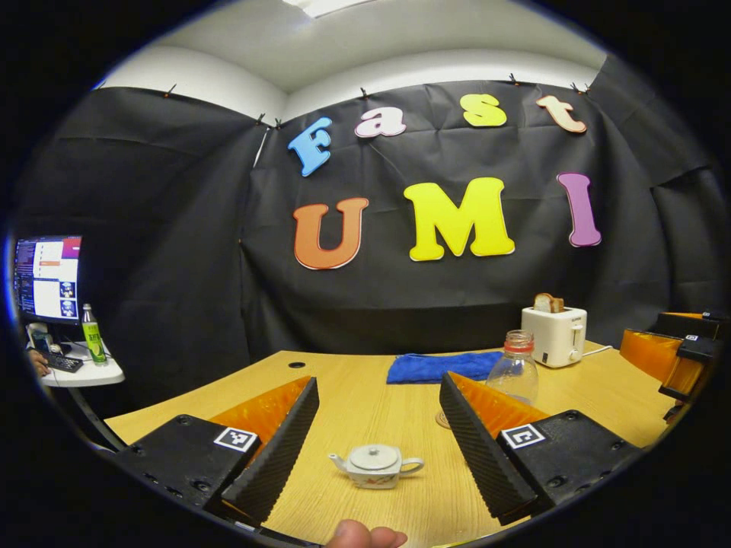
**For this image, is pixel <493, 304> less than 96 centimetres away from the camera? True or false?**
True.

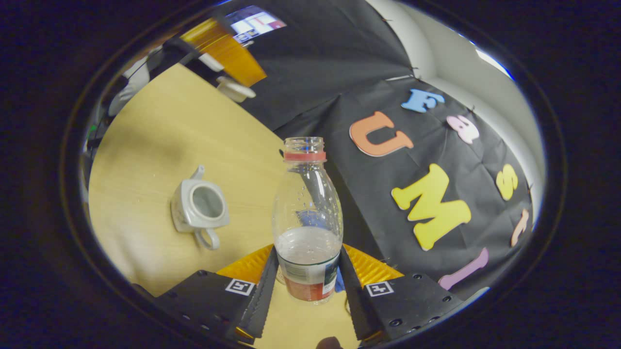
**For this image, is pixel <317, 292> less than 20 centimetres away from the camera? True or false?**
True.

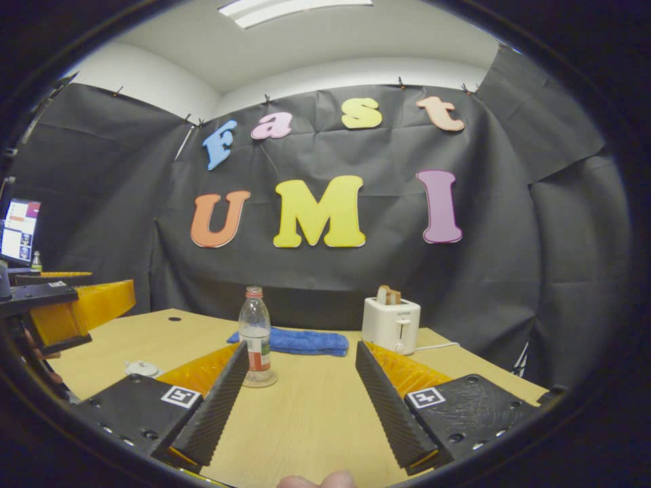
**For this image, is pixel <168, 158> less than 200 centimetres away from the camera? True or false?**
True.

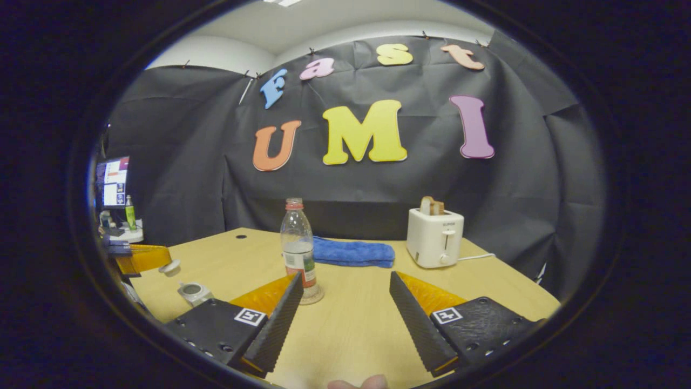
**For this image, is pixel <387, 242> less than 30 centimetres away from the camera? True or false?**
False.

